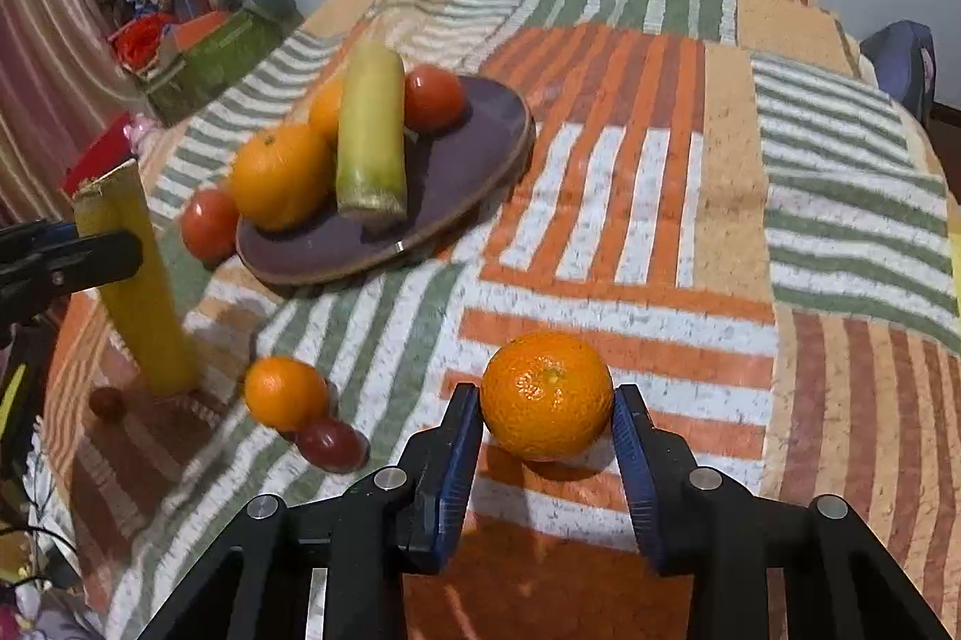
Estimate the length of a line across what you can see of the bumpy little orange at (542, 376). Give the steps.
Actual size ≈ 3.5 cm
Opposite edges: (532, 332), (562, 458)
Apparent size = √((562 − 532)² + (458 − 332)²) = 130 px
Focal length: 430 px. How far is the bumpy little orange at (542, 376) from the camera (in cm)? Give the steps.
Depth = focal length × actual size / apparent size = 430 × 3.5 / 130 = 11.6 cm
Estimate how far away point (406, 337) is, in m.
0.164
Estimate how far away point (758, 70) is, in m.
0.250
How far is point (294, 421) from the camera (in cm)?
13.5
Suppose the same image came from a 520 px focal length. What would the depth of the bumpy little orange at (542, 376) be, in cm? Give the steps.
Depth = focal length × actual size / apparent size = 520 × 3.5 / 130 = 14.0 cm
